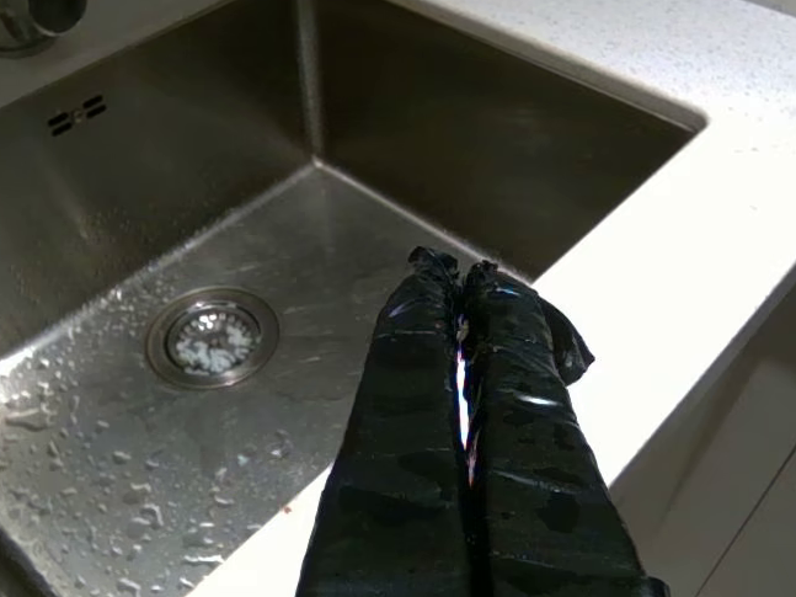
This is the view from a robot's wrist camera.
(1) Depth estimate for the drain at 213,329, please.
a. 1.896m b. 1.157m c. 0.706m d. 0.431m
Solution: c. 0.706m
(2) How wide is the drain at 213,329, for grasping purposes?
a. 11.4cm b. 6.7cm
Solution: a. 11.4cm
